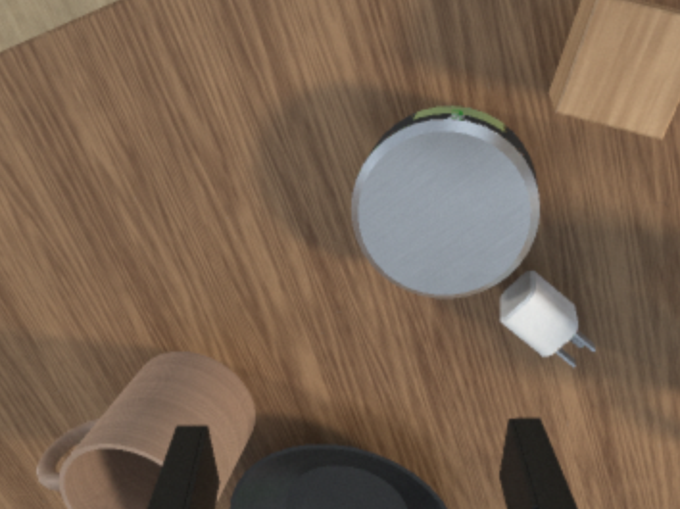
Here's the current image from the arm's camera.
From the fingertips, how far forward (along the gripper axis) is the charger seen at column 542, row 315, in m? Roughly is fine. 0.16 m
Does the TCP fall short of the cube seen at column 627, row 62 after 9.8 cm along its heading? yep
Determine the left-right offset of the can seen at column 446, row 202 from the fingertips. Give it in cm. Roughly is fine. 4 cm right
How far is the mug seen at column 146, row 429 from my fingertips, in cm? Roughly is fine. 23 cm
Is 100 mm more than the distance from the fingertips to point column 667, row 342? nope
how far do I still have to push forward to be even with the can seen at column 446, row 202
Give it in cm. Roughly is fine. 17 cm
